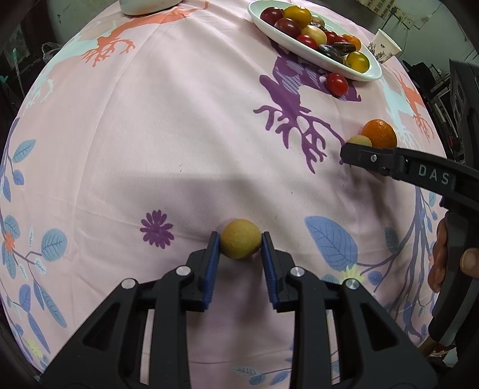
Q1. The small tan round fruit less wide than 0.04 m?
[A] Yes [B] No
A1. A

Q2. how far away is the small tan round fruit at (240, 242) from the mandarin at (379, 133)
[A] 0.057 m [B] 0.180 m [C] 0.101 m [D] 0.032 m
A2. B

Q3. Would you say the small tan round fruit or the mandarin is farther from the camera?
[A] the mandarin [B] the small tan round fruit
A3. A

